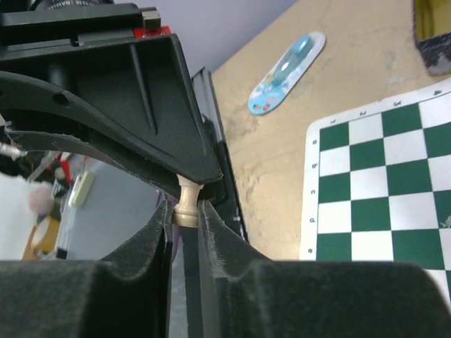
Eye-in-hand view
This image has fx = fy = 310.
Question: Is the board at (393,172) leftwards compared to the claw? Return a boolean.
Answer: False

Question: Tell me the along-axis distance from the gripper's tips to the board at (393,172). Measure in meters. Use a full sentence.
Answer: The gripper's remaining advance to be level with the board at (393,172) is 0.119m.

